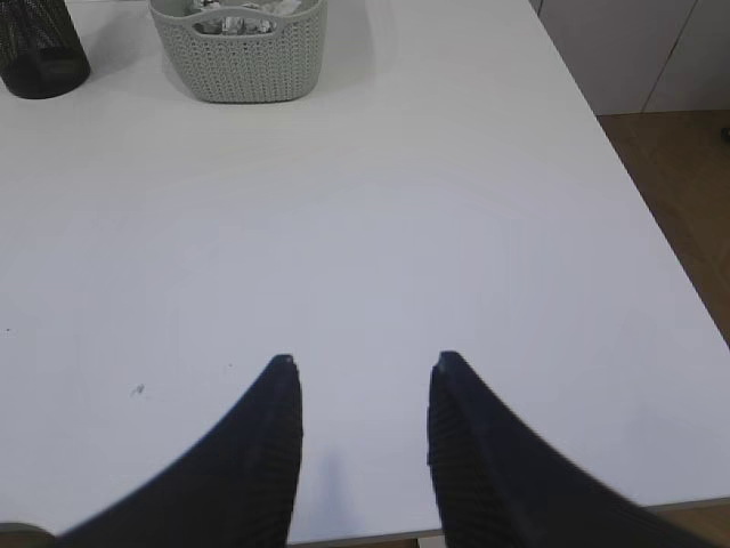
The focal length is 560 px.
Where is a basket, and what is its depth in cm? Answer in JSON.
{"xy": [241, 47], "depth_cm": 48.0}
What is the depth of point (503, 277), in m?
0.41
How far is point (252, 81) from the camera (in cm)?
51.3
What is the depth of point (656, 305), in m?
0.40
